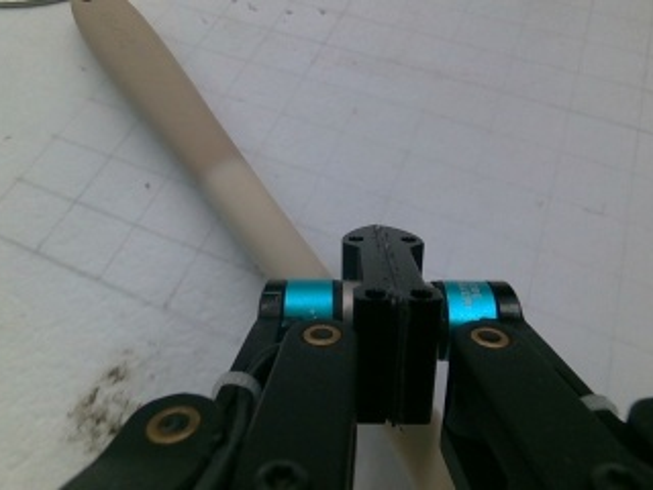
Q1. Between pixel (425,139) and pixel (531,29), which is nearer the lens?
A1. pixel (425,139)

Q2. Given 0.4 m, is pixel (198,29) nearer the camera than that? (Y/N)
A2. Y

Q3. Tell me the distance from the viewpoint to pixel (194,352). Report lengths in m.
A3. roughly 0.123 m

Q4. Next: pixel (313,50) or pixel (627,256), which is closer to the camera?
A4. pixel (627,256)

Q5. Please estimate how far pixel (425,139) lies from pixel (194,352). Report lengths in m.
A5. roughly 0.102 m

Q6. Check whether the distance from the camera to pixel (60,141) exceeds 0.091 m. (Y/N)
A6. Y

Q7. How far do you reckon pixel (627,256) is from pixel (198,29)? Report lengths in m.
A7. roughly 0.179 m

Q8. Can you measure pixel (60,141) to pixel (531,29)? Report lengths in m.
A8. roughly 0.187 m

